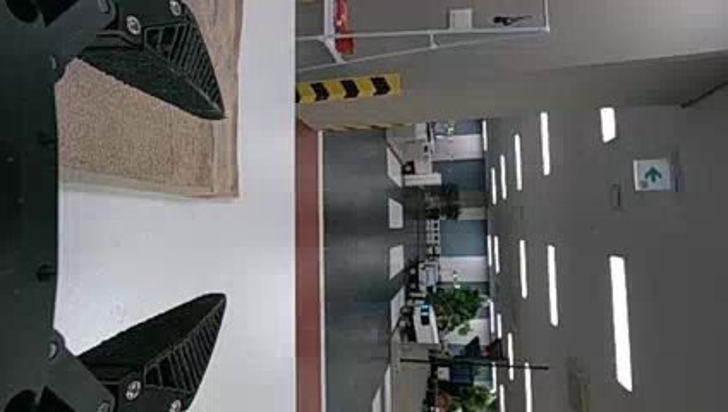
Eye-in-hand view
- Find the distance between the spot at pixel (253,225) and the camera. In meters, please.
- The spot at pixel (253,225) lies at roughly 0.492 m from the camera.
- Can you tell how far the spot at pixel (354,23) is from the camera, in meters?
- Measured from the camera, the spot at pixel (354,23) is 2.268 m away.
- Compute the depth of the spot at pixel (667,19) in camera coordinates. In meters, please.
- The camera sees the spot at pixel (667,19) at a depth of 1.893 m.
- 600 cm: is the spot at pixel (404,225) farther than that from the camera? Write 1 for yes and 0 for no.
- 1
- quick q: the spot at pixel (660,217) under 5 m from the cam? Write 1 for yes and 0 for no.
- 1
